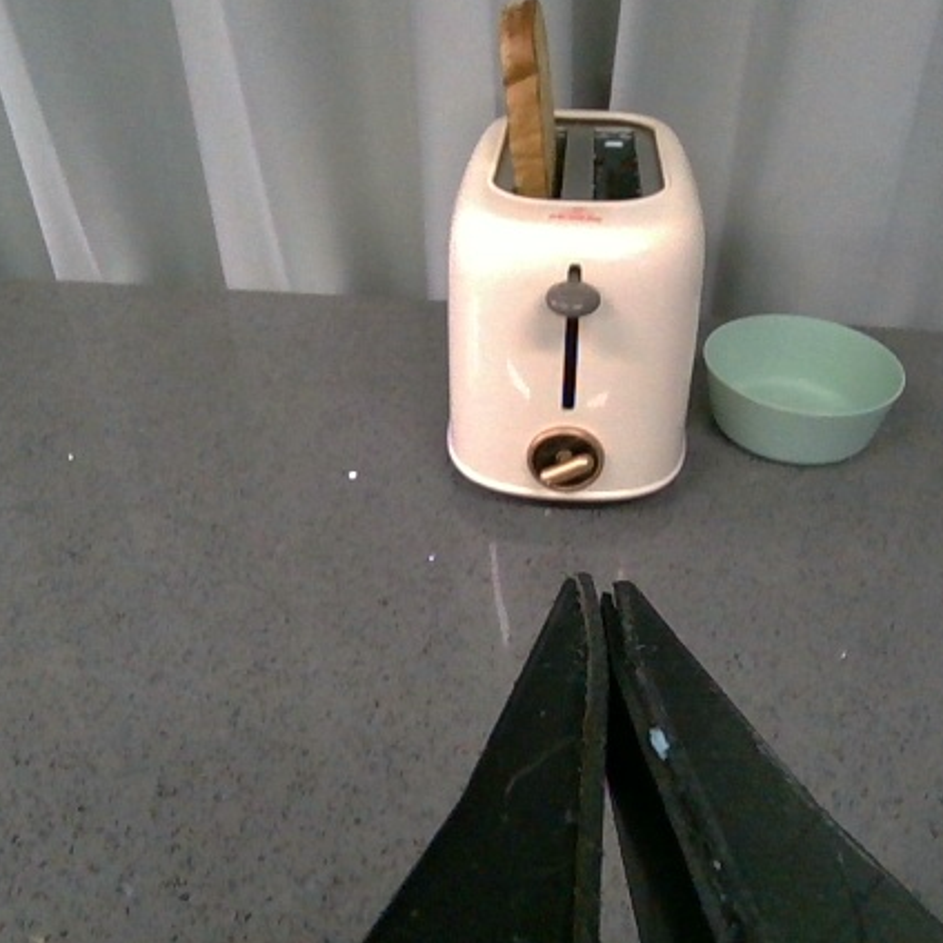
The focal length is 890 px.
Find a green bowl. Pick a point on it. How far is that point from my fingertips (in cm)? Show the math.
Where the fingertips would meet: at (590, 611), depth: about 10.2 cm
Green bowl: at (803, 388), depth: about 59.5 cm
Ahead = object depth - fingertip depth = 59.5 - 10.2 = 49.3 cm
Right of the fingertips: about 18.6 cm
Down from the fingertips: about -4.5 cm
Straight-line distance = sqrt(ahead^2 + right^2 + down^2) = sqrt(49.3^2 + 18.6^2 + (-4.5)^2) = 52.9 cm
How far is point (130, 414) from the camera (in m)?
0.575
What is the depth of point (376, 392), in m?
0.602
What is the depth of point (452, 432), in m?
0.490
